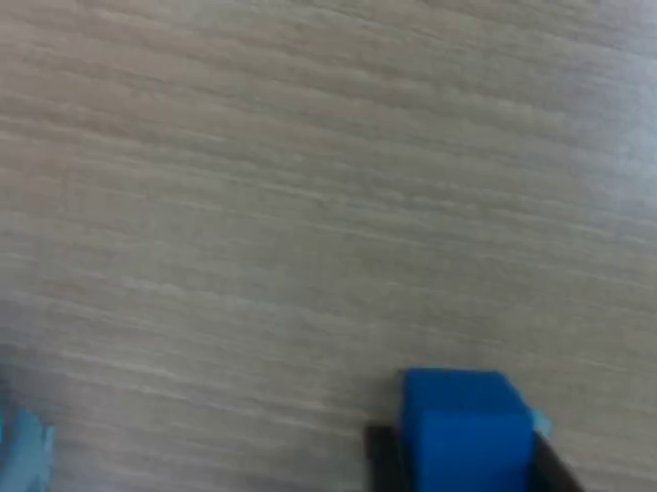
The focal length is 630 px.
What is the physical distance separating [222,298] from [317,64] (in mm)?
62

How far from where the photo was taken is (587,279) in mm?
161

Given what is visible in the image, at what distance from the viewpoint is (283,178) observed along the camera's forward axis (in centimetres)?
15.2

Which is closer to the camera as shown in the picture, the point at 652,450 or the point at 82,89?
the point at 82,89

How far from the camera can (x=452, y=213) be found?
156 mm

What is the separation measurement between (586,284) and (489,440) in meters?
0.05

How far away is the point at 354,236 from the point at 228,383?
0.165ft

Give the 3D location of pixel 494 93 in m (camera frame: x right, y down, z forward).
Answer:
(0.040, -0.037, 0.151)

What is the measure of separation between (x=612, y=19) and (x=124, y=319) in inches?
5.41

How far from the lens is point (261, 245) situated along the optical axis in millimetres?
155

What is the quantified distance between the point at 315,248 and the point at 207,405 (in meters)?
0.05

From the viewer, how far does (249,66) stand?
0.481 ft

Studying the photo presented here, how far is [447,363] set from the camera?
0.16 m

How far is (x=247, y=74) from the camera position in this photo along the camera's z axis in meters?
0.15

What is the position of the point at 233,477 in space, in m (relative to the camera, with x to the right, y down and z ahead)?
(-0.025, 0.061, 0.167)

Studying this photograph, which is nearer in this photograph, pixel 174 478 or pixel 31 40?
pixel 31 40

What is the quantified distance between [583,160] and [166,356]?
11.4cm

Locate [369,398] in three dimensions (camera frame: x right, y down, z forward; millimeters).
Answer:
(11, 39, 164)

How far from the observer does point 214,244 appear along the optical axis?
0.507 ft

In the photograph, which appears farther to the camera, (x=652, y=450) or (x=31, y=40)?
(x=652, y=450)

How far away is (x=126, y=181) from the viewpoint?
151mm
